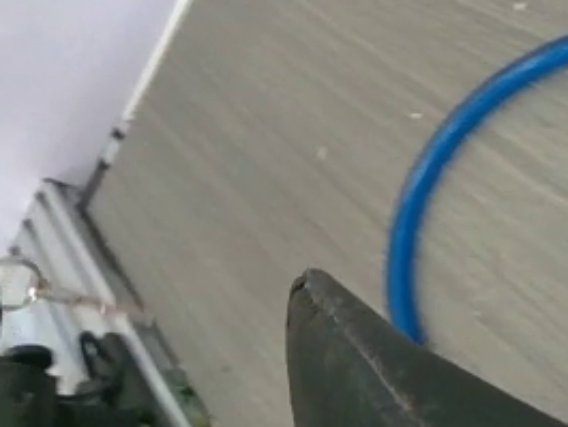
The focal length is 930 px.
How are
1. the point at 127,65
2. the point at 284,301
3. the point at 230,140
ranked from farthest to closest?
the point at 127,65 → the point at 230,140 → the point at 284,301

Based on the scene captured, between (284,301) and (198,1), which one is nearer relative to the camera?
(284,301)

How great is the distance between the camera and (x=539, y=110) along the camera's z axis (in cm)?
42.7

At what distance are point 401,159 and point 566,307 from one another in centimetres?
12.3

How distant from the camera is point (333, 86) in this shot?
53.9cm

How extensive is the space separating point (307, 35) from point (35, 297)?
13.69 inches

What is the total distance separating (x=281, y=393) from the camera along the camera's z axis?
513 mm

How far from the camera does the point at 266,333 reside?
53.4 centimetres

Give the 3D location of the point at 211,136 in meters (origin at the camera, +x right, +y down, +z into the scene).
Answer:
(-0.051, -0.052, 0.626)

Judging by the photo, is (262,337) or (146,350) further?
(146,350)

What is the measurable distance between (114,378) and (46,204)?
0.228m

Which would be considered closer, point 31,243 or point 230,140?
point 230,140

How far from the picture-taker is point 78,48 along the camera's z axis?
0.769 metres

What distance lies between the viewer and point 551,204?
16.20 inches

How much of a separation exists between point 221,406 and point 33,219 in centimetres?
33.8

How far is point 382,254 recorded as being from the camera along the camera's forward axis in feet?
1.572

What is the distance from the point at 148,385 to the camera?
1.978 ft

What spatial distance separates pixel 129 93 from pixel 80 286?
18.3cm

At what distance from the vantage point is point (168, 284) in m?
0.626

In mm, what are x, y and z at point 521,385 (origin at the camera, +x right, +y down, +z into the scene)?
(96, 70, 403)

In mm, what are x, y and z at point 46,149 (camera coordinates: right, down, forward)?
(-212, -57, 802)

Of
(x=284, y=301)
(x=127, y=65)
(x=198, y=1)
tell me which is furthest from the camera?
(x=127, y=65)

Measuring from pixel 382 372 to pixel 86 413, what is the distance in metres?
0.481
